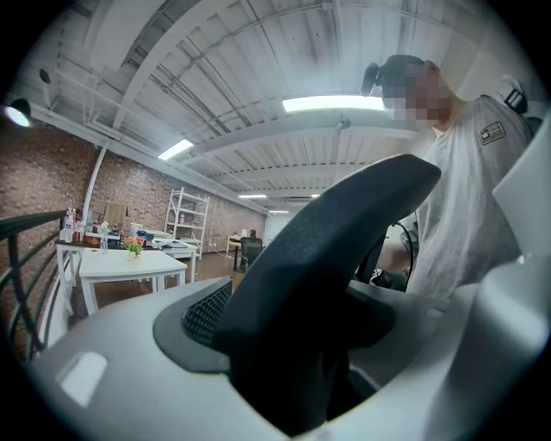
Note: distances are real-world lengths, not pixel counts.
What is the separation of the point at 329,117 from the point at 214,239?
506.4cm

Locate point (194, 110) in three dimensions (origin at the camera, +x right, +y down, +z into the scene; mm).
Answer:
(-1406, -1839, 1608)

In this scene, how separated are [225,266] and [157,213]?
239.0 cm

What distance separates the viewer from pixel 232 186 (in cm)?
493.4

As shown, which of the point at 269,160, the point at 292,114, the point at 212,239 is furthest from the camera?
the point at 212,239

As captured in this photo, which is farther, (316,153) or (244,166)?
(244,166)

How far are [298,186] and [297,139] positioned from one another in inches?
99.00

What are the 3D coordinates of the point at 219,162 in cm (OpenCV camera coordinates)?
(-168.9, -164.8, 346.1)

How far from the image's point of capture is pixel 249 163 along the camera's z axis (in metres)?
3.44

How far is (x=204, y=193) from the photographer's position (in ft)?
13.92

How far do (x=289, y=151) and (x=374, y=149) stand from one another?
183.0 cm

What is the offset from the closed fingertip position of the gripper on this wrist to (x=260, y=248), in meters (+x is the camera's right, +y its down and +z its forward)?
(-0.345, 0.571, 2.529)

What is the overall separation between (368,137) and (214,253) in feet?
18.76

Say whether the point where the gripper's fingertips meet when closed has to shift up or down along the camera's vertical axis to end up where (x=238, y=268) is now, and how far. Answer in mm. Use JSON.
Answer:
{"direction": "down", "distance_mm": 1345}

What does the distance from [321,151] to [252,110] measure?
163.7 cm

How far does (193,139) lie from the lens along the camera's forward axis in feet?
7.78

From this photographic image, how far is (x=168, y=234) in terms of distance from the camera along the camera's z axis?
8.730ft

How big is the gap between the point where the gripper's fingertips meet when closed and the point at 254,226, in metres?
5.07

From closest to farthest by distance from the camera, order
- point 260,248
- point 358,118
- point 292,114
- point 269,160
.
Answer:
point 358,118 → point 292,114 → point 260,248 → point 269,160

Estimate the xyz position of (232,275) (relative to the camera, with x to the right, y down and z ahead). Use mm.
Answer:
(-1026, 1332, 2818)

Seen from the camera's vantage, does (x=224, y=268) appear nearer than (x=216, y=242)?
Yes

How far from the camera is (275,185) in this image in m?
4.92

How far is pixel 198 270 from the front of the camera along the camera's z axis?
8.833ft

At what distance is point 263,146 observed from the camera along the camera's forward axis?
2.66 m

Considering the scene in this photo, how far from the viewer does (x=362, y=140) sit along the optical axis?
79.01 inches

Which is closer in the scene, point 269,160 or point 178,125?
point 178,125

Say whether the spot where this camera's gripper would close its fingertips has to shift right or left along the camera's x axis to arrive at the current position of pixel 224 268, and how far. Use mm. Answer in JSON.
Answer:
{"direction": "left", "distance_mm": 1408}
